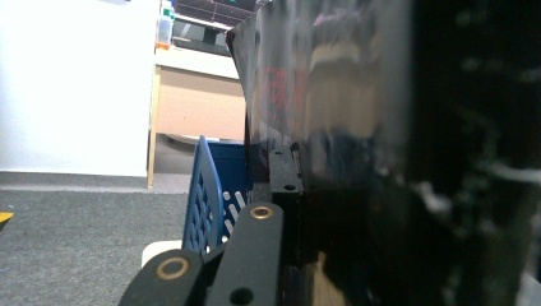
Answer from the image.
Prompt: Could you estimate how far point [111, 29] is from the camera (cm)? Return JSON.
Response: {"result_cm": 115.0}

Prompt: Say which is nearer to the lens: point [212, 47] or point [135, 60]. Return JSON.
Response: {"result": "point [135, 60]"}

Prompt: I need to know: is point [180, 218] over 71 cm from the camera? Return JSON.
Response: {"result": true}

